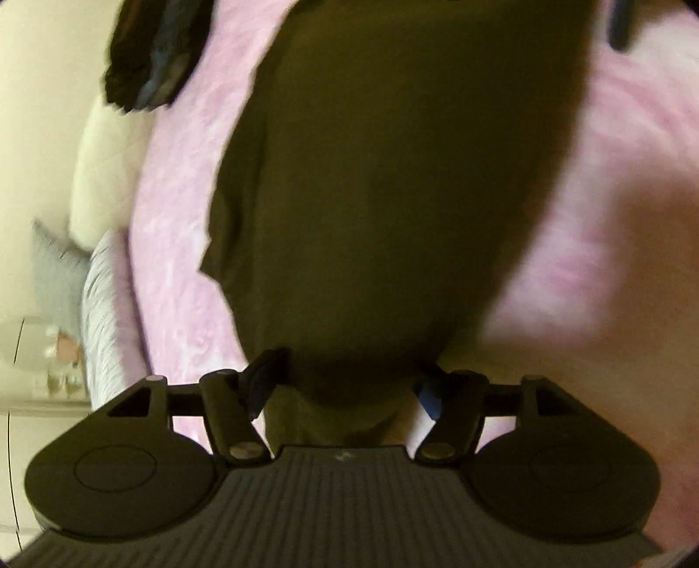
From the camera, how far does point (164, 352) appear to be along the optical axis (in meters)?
0.535

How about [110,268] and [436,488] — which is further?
[110,268]

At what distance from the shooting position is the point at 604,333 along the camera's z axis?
0.095 metres

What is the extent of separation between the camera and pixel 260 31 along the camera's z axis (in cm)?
32.4

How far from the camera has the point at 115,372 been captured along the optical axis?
1.731 feet

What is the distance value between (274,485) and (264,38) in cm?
43.7

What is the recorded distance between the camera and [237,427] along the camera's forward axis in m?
0.070

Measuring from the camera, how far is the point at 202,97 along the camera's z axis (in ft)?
1.559

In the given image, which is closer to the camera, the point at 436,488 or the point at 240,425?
the point at 436,488

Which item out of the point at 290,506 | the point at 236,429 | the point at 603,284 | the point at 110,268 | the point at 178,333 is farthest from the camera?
the point at 110,268

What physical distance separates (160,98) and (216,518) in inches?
33.58

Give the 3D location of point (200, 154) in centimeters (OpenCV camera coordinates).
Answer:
(-21.9, -19.9, 43.1)

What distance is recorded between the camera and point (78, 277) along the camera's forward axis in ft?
2.597

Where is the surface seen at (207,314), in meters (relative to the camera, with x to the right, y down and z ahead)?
(-0.163, 0.033, 0.361)

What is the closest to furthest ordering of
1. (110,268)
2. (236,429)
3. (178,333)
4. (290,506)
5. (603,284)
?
(290,506) → (236,429) → (603,284) → (178,333) → (110,268)

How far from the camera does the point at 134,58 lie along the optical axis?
0.450m

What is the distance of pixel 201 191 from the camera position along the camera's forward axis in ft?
1.330

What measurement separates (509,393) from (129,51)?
79.5cm

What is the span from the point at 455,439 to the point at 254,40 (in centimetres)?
47.7

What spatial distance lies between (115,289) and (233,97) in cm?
62.1

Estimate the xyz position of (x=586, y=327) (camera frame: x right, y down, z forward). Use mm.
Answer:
(93, 16, 101)

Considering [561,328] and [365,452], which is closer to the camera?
[365,452]

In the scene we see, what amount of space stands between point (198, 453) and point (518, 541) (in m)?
0.063
